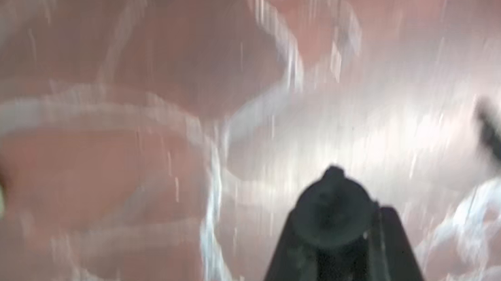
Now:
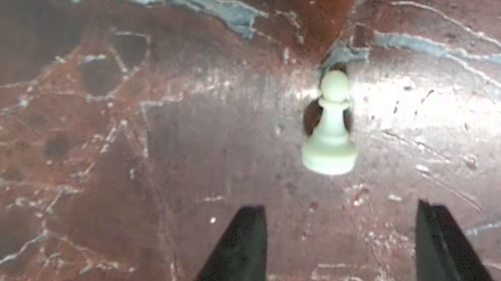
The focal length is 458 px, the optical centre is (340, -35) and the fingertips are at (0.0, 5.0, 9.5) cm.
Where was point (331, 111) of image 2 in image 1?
out of view
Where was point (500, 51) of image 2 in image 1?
[70, 87]
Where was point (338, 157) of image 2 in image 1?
out of view
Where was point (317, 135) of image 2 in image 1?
out of view
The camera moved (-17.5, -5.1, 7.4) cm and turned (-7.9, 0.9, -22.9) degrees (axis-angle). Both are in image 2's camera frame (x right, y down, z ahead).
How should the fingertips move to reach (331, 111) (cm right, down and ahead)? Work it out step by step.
Same point in image 1: out of view, so can't triangulate
Depth ≈ 12.7 cm
Right of the camera ≈ -0.3 cm
Down from the camera ≈ 3.8 cm
From the fingertips = (right, down, depth) - fingertips = (-0.3, 3.8, 12.7) - (0.0, 5.0, 9.5) = (-0.3, -1.2, 3.2) cm
Is that point where the fingertips would close? no
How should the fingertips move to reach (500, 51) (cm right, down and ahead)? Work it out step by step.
Same point in image 1: (70, 87)
Lens distortion: small
Without the rotation = (70, 87) rotated by (7.9, -0.9, 22.9) degrees = (49, -91)
Disparity in x = 49 - 500 = -451 px
Pixels from centre = 49 - 340 = -291 px
Depth = (focal length * move right - pixels from centre * move ahead) / disparity = (458 * (-17.5) - (-291) * 7.4) / (-451) = (-8015 - (-2153.4)) / (-451) = -5861.6 / (-451) = 13.0 cm
Right of the camera ≈ 4.6 cm
Down from the camera ≈ 2.3 cm
From the fingertips = (right, down, depth) - fingertips = (4.6, 2.3, 13.0) - (0.0, 5.0, 9.5) = (4.6, -2.7, 3.5) cm
Is that point where the fingertips would close? no
